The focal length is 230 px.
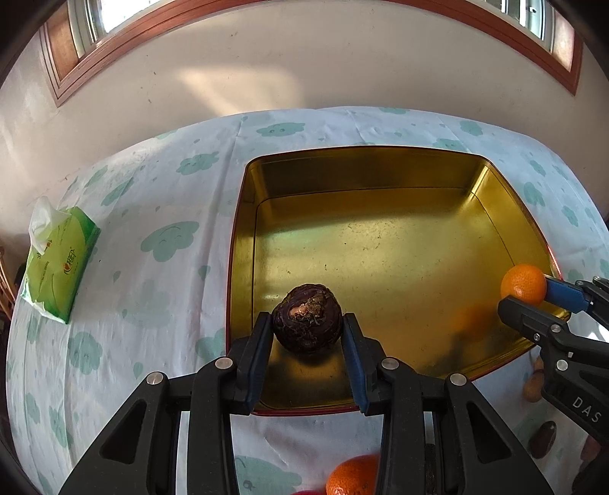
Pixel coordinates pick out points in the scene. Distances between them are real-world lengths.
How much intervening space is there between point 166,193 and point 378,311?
0.262m

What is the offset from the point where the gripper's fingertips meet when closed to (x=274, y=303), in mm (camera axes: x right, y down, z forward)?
(-22, -3, 29)

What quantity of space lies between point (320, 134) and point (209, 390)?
30.2 cm

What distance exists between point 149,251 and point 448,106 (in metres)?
0.634

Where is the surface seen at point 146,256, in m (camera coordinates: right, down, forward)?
(-0.156, -0.002, 0.191)

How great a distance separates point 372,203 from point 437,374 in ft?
0.496

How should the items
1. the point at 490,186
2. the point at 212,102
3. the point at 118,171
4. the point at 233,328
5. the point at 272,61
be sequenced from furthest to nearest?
the point at 212,102 > the point at 272,61 > the point at 118,171 > the point at 490,186 > the point at 233,328

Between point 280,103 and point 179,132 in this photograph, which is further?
point 280,103

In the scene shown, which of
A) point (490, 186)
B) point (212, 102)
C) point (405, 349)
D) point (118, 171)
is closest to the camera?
point (405, 349)

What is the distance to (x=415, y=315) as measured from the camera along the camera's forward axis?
14.7 centimetres

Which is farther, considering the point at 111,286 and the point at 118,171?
the point at 118,171

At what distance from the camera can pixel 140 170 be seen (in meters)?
0.284

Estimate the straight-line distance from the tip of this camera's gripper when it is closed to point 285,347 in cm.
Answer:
2.3

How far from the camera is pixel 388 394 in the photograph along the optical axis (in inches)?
2.57

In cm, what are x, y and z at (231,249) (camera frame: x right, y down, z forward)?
(-4.1, -0.4, 12.5)

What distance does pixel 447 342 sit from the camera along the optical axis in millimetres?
134

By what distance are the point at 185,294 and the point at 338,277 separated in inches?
4.73

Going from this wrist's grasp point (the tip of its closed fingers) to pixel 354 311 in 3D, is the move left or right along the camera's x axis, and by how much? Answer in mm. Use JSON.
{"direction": "right", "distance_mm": 33}

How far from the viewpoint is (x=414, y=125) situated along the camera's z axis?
0.293m

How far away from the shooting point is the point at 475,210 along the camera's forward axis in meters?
0.195

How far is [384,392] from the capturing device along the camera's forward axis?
0.219 feet

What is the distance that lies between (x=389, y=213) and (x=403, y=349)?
11.6cm

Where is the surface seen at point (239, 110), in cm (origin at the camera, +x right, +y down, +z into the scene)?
(-14.6, -32.5, 43.1)

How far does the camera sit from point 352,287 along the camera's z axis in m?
0.162

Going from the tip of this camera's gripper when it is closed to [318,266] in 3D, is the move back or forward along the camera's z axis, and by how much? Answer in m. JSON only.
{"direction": "forward", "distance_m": 0.042}

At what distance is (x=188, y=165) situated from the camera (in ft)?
0.873

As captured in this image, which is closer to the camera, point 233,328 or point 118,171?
point 233,328
